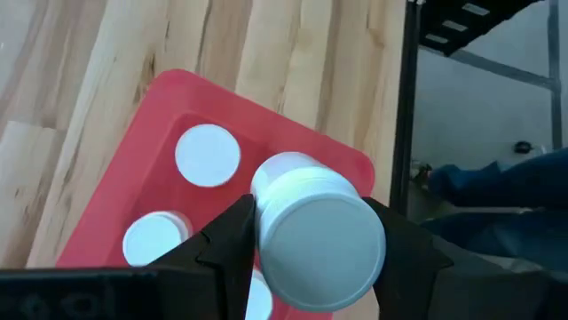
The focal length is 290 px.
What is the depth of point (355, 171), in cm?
24.4
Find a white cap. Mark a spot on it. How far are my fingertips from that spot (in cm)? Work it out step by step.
Where the fingertips would meet: pixel (312, 213), depth ≈ 11.0 cm
White cap: pixel (208, 150), depth ≈ 20.7 cm
Forward = object depth − fingertip depth = 20.7 − 11.0 = 9.7 cm
Right of the fingertips ≈ -6.6 cm
Down from the fingertips ≈ -2.8 cm
Total distance = √(forward² + right² + down²) = √(9.7² + (-6.6)² + (-2.8)²) = 12.1 cm
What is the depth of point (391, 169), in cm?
31.7
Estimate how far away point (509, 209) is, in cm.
97.2
